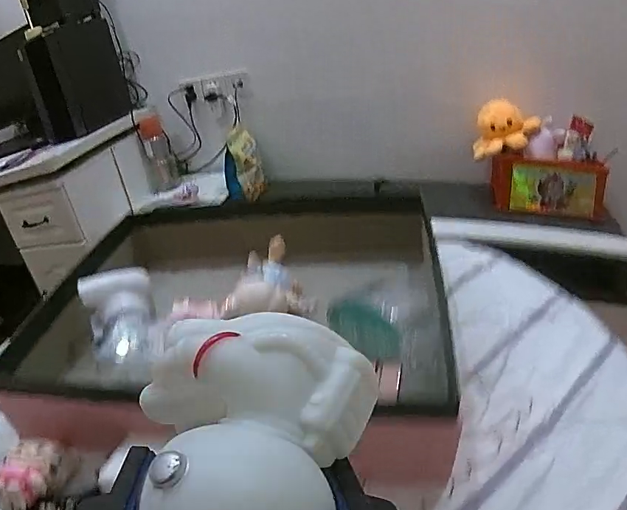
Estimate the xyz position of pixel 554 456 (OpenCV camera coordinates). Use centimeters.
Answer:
(13.5, 9.8, 20.4)

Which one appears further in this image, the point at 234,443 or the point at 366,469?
the point at 366,469

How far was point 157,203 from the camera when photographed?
4.516 feet

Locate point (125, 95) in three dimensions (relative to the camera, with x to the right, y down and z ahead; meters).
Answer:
(-0.599, -0.565, 1.385)

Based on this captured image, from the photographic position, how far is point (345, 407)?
97 millimetres

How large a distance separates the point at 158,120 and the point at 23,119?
537 mm

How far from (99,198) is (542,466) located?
1.291m

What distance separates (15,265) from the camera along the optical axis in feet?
6.608

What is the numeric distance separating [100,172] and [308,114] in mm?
655

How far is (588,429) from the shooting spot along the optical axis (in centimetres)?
21.4

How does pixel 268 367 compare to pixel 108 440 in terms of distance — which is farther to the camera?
pixel 108 440

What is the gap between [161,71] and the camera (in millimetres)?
1415

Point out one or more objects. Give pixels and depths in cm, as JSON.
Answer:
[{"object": "white figurine", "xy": [250, 453], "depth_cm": 8.2}, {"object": "bed", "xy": [574, 431], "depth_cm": 21.5}, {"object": "pink box", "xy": [420, 439], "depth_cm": 18.9}]

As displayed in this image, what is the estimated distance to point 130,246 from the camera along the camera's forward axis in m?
0.417

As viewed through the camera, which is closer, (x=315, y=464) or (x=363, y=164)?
(x=315, y=464)

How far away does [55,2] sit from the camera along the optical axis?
1055 millimetres

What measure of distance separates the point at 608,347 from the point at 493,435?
0.414 ft

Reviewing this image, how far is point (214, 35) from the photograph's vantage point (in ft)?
4.333
